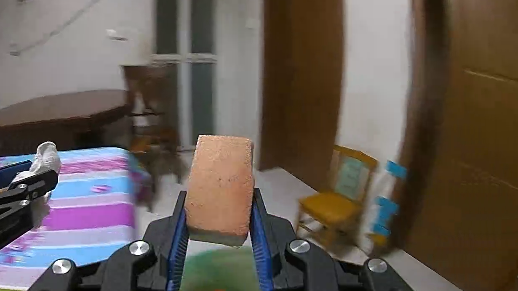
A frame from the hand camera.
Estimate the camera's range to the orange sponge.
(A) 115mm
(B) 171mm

A

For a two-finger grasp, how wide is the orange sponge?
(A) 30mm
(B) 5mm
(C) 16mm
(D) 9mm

A

